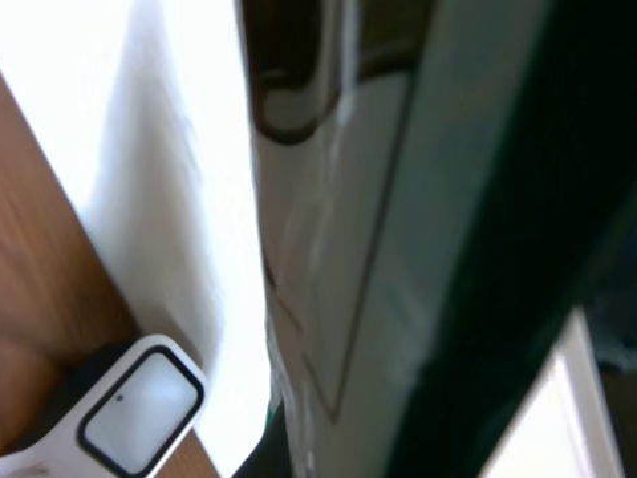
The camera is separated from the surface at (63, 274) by 38.4 cm.
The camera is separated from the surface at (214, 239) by 36.2 cm.
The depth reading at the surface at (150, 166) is 35.7 cm.
